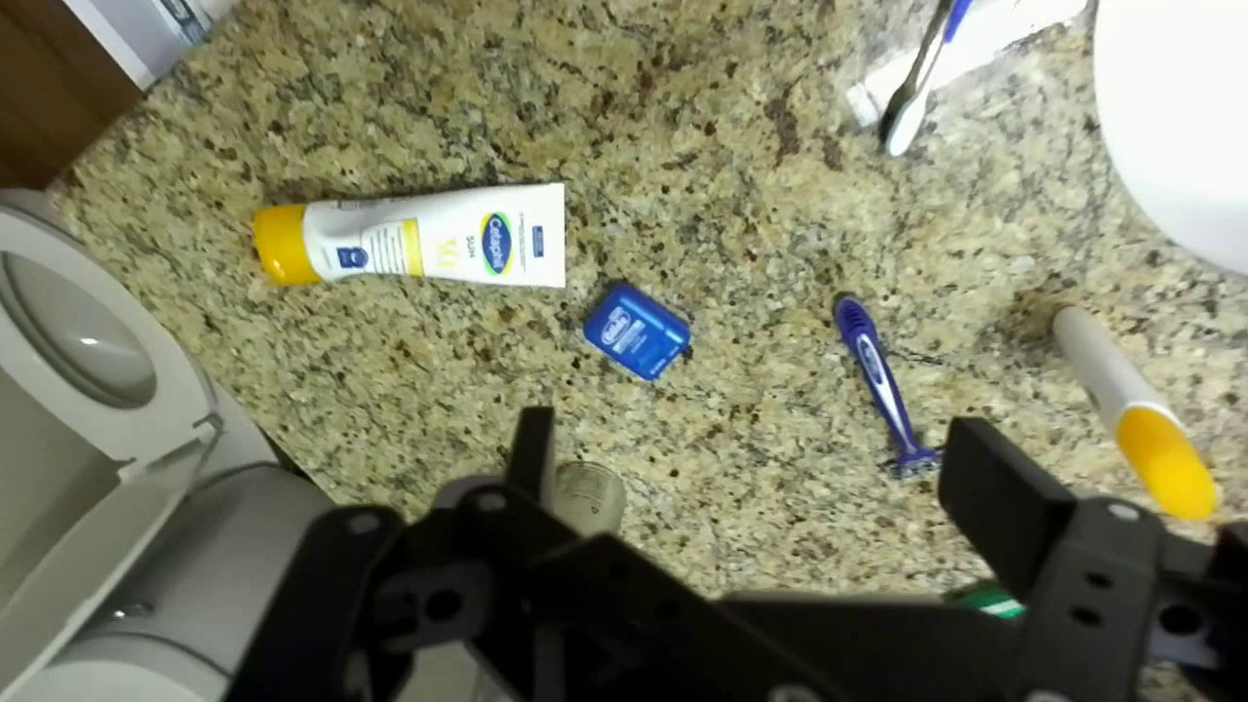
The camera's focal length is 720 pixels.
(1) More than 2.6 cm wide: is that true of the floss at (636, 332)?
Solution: Yes
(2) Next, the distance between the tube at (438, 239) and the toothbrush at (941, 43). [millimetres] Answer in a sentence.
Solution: Taking depth into account, the tube at (438, 239) and the toothbrush at (941, 43) are 254 mm apart.
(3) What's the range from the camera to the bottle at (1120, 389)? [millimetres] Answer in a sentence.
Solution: The camera is separated from the bottle at (1120, 389) by 302 mm.
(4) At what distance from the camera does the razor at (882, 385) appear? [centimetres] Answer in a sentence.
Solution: From the lens, the razor at (882, 385) is about 38.3 cm away.
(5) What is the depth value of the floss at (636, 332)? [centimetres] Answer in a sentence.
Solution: The floss at (636, 332) has a depth from the camera of 39.8 cm.
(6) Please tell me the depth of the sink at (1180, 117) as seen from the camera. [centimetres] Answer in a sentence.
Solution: In camera coordinates, the sink at (1180, 117) has a depth of 31.1 cm.
